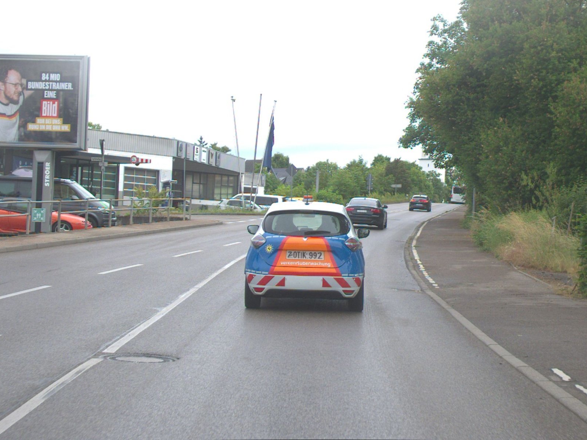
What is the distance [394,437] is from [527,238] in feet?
83.3

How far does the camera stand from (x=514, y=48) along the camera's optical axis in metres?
42.6

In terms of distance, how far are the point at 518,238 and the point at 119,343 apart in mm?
22611

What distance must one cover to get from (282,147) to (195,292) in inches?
2196

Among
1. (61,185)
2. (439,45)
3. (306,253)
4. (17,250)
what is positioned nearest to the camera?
(306,253)

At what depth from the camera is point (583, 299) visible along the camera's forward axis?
67.2 feet

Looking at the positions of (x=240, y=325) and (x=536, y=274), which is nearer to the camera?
(x=240, y=325)

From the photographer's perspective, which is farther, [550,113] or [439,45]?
[439,45]

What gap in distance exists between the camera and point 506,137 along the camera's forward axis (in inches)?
1621

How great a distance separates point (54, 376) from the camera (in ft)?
34.4

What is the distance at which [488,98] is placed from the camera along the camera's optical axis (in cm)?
4496

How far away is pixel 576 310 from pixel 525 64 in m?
25.1

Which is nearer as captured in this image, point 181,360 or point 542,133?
point 181,360

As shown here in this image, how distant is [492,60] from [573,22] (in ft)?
10.4

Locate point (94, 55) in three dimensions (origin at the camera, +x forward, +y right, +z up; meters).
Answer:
(38.00, -6.01, 4.93)

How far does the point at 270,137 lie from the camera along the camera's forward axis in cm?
7366

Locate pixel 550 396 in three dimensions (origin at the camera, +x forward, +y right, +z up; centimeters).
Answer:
(1009, 207, -141)

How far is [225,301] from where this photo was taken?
59.9 feet

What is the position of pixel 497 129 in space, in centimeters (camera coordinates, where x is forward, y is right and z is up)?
(4361, 709, 311)

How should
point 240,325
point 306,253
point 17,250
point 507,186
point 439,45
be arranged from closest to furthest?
point 240,325
point 306,253
point 17,250
point 507,186
point 439,45

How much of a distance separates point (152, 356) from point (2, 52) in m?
28.0

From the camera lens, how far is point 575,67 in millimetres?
40949

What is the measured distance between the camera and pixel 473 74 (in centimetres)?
4498
